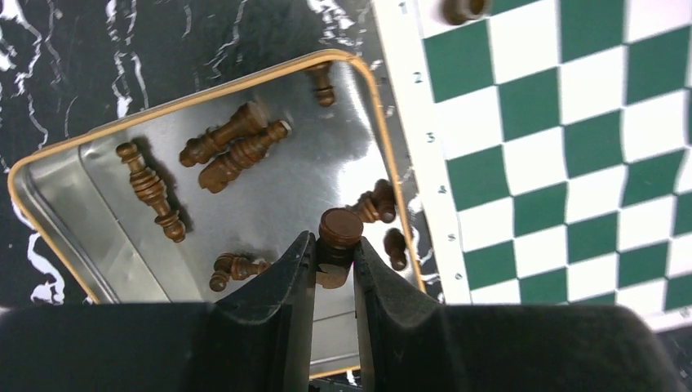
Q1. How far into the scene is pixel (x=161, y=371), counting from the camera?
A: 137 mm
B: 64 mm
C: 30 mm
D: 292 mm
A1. C

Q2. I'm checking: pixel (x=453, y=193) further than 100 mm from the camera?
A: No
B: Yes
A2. B

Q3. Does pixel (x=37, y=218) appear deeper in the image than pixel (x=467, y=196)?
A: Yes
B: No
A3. B

